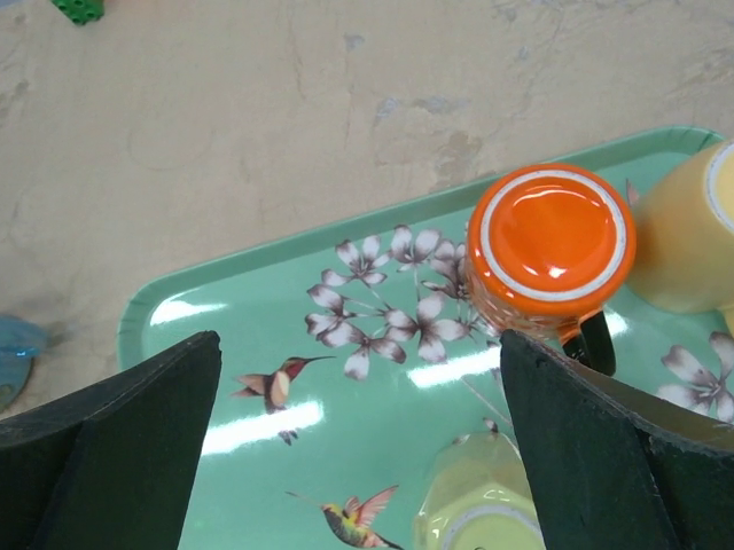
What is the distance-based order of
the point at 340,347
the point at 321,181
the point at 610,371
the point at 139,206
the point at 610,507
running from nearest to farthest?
the point at 610,507 → the point at 610,371 → the point at 340,347 → the point at 321,181 → the point at 139,206

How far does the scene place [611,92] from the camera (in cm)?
35.3

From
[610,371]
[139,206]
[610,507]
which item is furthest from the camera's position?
[139,206]

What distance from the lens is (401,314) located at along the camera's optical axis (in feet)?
1.126

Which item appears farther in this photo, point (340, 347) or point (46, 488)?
point (340, 347)

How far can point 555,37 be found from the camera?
1.217 feet

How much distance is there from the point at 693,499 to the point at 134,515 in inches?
3.46

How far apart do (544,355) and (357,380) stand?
0.762ft

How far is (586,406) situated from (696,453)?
0.031 m

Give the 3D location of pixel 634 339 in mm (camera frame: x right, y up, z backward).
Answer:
(167, -40, -310)

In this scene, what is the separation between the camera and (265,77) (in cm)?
41.6

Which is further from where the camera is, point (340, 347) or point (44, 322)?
point (44, 322)

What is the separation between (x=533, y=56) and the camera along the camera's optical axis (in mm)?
371

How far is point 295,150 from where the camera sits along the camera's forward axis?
0.395 metres

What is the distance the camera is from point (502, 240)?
0.838 feet

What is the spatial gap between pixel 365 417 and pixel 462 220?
151 mm

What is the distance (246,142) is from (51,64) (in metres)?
0.233

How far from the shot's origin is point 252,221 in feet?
1.274

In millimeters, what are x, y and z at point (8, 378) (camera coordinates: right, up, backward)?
(-277, -80, -376)

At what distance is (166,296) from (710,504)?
0.381 m

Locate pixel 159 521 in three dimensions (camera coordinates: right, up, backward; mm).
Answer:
(-41, -49, -97)

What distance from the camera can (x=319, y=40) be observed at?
16.28 inches

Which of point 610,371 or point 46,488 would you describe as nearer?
point 46,488
